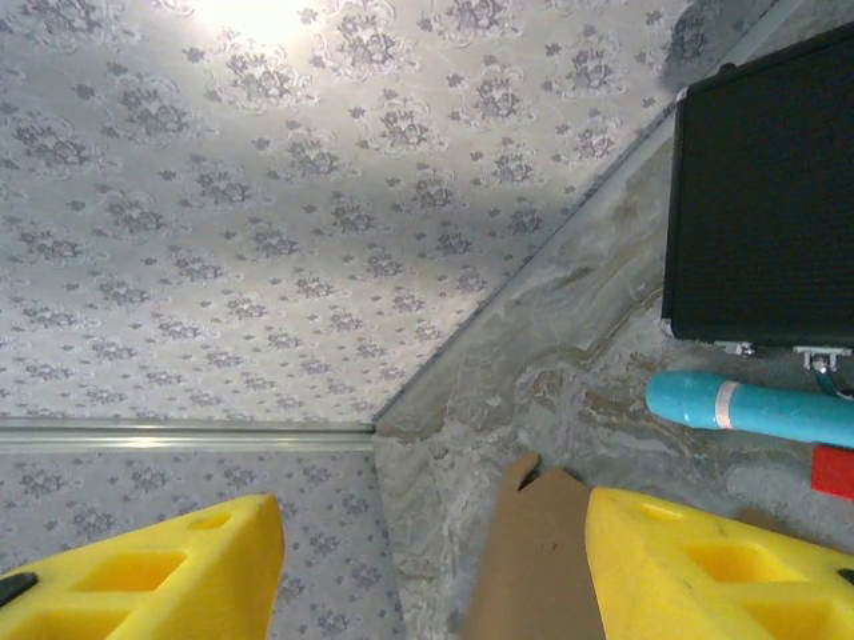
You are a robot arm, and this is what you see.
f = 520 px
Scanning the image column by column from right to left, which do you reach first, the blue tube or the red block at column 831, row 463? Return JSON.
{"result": "the red block"}
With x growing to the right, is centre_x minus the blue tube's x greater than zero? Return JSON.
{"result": "no"}
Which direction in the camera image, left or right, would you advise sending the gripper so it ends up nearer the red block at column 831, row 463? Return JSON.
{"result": "right"}
